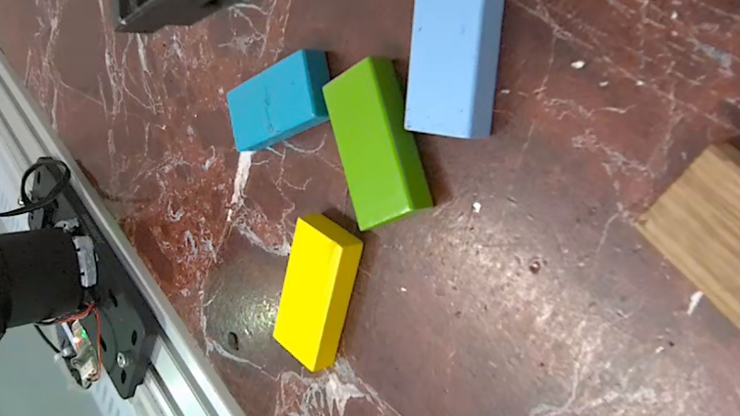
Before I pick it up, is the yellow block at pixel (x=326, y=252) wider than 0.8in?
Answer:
Yes.
